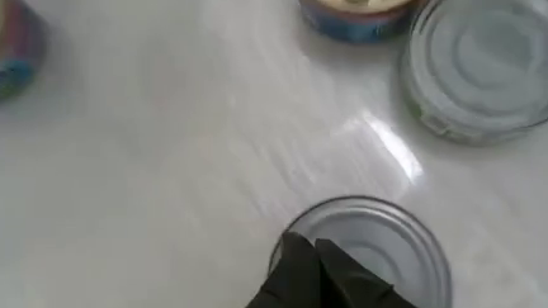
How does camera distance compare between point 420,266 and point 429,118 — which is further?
point 429,118

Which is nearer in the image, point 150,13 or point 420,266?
point 420,266

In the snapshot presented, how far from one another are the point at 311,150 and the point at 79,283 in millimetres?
159

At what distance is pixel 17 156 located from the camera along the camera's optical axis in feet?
0.865

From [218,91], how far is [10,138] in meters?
0.140

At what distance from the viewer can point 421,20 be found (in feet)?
0.698

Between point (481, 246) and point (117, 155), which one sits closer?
point (481, 246)

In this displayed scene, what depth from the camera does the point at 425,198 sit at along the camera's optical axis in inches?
8.94

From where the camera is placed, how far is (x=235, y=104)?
0.253m

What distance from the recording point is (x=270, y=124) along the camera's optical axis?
24.7 centimetres

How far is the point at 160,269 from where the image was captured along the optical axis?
0.236 metres

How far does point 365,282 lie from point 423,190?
164 mm

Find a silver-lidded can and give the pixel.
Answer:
[371,259]

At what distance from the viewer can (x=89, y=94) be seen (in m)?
0.267

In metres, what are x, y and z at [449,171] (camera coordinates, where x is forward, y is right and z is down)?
(0.229, 0.097, 0.010)

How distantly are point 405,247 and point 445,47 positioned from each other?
0.101 meters

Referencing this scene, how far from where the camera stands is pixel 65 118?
0.869 ft

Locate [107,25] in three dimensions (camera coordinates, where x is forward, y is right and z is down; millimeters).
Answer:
(276, -109, -83)
